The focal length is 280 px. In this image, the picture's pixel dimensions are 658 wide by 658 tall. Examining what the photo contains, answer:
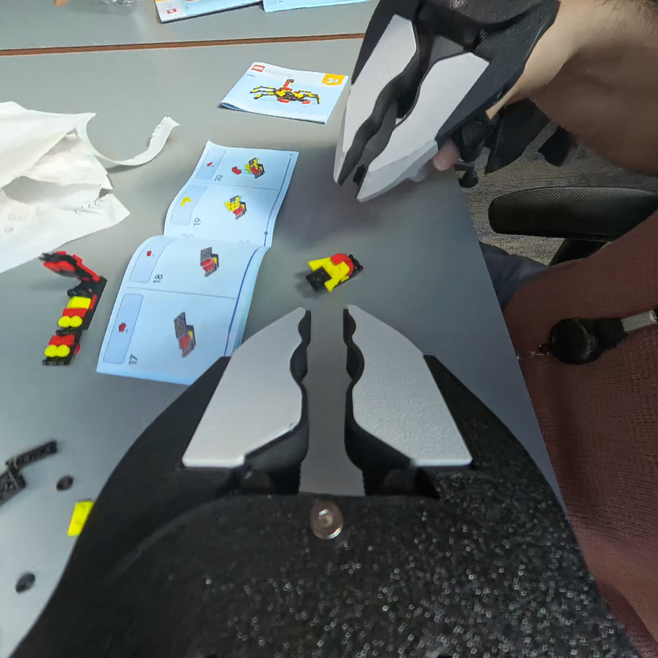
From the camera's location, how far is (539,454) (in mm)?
173

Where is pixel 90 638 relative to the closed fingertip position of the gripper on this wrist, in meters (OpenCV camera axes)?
(-0.032, 0.051, -0.106)

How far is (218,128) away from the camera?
1.062 ft

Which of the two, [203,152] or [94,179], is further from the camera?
[203,152]

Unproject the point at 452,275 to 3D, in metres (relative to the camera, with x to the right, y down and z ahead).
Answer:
(0.104, -0.045, 0.232)

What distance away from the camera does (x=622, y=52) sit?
187 millimetres

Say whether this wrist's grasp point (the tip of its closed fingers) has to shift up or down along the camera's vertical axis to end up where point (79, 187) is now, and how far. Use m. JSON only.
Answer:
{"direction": "up", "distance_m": 0.125}

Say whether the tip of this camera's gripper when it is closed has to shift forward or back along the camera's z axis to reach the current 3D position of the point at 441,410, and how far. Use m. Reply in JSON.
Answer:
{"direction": "back", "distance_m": 0.068}

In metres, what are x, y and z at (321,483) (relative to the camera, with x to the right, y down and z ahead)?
(-0.004, 0.096, 0.170)

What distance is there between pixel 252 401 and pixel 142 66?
0.548 metres

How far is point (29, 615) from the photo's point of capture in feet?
0.483

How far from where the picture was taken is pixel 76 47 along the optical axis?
413mm

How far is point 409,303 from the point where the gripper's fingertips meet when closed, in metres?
0.102

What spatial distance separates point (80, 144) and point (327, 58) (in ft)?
1.083

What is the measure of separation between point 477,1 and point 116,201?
307 mm

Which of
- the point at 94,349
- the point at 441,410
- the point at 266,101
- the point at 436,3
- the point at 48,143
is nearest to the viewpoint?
the point at 441,410

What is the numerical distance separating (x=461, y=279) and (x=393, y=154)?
11.4 centimetres

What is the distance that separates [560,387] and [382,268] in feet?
0.512

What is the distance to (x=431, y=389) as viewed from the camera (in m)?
0.081

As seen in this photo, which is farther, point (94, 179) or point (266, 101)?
point (266, 101)

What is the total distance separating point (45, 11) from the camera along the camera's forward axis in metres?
0.466

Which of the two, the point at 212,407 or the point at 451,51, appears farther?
the point at 451,51

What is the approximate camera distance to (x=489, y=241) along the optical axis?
115.2 cm

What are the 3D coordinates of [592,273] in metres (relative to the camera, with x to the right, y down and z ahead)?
(0.199, -0.042, 0.208)

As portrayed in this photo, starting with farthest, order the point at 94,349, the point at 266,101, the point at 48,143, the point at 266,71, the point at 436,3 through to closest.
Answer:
the point at 266,71 → the point at 266,101 → the point at 48,143 → the point at 94,349 → the point at 436,3

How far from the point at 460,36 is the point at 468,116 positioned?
1.89 inches

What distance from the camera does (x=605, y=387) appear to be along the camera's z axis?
0.170m
